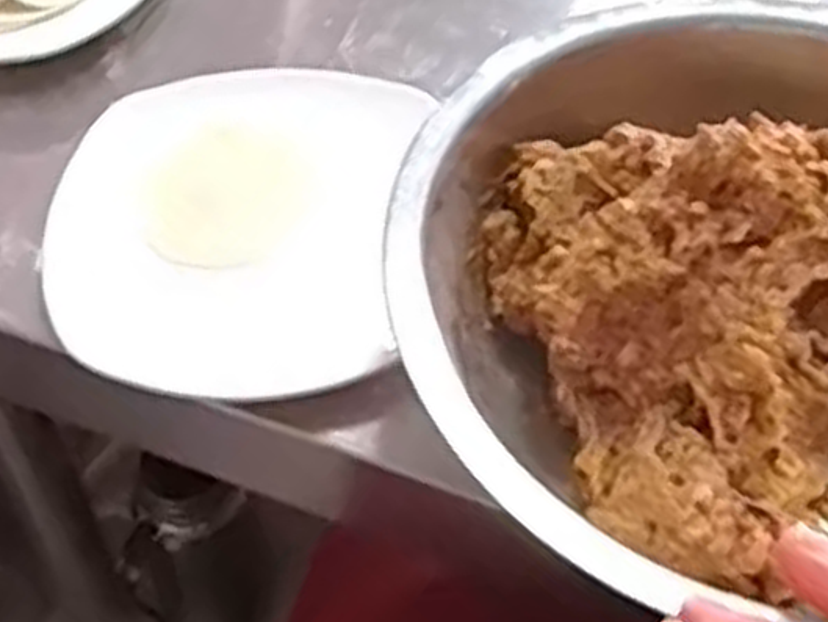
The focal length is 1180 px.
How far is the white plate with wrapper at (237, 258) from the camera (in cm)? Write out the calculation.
Opposite edges: (40, 243), (383, 241)
Actual size ≈ 15.2 cm
Size in pixels = √((383 − 40)² + (243 − 241)²) = 343 px
Depth = focal length × actual size / size in pixels = 1180 × 15.2 / 343 = 52.3 cm
